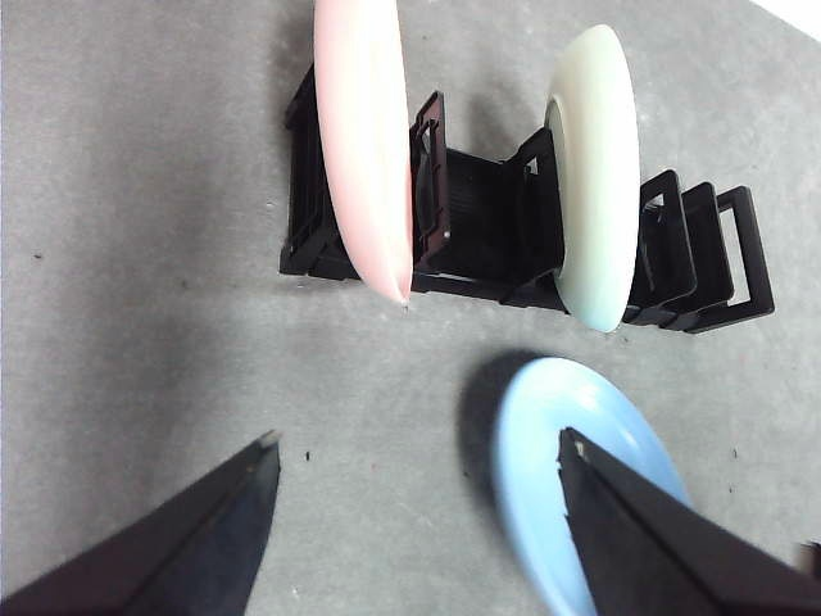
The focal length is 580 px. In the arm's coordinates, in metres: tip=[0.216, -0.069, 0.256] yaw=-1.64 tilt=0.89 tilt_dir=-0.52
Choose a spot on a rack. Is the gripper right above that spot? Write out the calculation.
Rack: pixel (475, 218)
Where the gripper would land: (218, 522)
Offset right in the image: about 0.161 m
Offset up in the image: about 0.225 m
Image right, in the arm's axes = (cos(yaw), sin(yaw)) = (cos(-1.64), sin(-1.64)) = (-0.069, -0.998)
Image up, in the arm's axes = (-sin(yaw), cos(yaw)) = (0.998, -0.069)
Move = offset right * image right + offset up * image up = 0.161 * (-0.069, -0.998) + 0.225 * (0.998, -0.069) = (0.213, -0.176) m
Goal = tip + move = (0.216, -0.069) + (0.213, -0.176) = (0.429, -0.245) m
Distance to move = sqrt(0.213^2 + (-0.176)^2) = 0.276 m
Lined up (within 0.02 m)? 0.276 >= 0.02, so no
